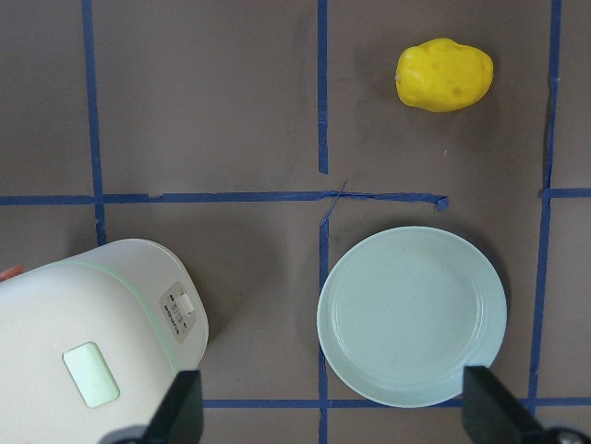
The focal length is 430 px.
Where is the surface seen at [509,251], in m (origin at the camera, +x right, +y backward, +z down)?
(0.226, -0.463, 0.035)

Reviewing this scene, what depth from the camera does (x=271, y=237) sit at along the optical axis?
0.467 meters

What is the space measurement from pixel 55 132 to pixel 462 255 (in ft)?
1.478

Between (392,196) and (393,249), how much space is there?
0.185 ft

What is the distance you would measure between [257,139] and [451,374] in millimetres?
333

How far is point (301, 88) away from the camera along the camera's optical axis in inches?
17.49

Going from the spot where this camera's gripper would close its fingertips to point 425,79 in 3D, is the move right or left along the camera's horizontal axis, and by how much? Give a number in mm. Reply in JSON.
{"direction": "right", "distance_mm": 103}

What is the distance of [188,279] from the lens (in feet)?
1.450

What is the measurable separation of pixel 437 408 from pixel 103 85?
511 millimetres

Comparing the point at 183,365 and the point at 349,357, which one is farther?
the point at 349,357

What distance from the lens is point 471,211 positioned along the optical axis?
458 mm

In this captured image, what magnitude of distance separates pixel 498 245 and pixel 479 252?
3.7 centimetres

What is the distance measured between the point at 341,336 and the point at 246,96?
10.86 inches

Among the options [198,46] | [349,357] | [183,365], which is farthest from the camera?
[349,357]

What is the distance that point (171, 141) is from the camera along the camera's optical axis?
0.455 m

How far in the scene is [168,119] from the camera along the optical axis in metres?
0.451

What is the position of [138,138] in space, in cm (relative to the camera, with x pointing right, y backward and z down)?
(-17.4, -45.5, -8.6)

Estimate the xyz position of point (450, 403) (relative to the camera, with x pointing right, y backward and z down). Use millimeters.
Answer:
(171, -488, 211)

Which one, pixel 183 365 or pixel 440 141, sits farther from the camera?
pixel 440 141

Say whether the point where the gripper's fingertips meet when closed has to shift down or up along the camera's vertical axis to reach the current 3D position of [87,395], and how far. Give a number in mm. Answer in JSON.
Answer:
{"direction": "down", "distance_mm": 63}

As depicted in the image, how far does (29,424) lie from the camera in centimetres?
30.0

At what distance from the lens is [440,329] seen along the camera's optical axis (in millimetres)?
468

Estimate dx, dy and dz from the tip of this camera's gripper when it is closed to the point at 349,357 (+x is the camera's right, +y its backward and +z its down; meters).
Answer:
(0.042, -0.309, 0.092)

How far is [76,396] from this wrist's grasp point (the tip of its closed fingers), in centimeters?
22.6

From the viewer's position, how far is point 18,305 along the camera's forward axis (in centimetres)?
29.6

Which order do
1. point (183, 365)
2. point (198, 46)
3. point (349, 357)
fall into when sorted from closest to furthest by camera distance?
point (183, 365)
point (198, 46)
point (349, 357)

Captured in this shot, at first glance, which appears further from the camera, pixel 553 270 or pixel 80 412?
pixel 553 270
